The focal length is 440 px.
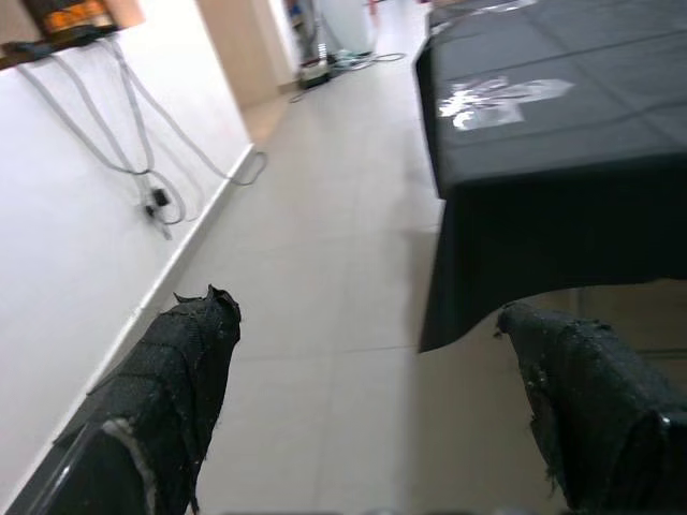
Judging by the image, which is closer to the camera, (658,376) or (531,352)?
(658,376)

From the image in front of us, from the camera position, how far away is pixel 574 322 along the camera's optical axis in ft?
0.266

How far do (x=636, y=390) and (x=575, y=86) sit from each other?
44.3 cm

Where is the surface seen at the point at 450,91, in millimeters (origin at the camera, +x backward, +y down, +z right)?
(-500, -187, 117)

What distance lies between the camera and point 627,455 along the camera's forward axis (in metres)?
0.064

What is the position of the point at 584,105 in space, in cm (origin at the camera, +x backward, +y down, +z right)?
(-38.6, -13.2, 20.9)

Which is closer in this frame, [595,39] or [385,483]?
[595,39]

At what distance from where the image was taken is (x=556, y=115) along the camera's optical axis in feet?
1.261

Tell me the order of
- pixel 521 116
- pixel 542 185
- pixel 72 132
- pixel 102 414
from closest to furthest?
pixel 102 414
pixel 542 185
pixel 521 116
pixel 72 132

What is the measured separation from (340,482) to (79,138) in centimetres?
111.5

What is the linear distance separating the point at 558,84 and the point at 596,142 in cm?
13.6

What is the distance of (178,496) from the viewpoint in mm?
71

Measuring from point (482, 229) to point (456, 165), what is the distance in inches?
2.38

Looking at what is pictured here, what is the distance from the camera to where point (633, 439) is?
0.205ft

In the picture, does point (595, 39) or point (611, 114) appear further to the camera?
point (595, 39)

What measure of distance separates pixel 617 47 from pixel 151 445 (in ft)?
1.928

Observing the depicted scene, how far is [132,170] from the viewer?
1400 millimetres

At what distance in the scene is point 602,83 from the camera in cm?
41.4

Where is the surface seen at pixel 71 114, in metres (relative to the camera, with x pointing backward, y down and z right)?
(-1.193, -0.387, -0.753)

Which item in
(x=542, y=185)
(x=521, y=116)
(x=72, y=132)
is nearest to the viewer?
(x=542, y=185)

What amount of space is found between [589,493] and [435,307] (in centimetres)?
28.0

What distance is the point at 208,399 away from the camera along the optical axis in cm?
8.3

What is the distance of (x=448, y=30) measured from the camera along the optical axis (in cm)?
74.0
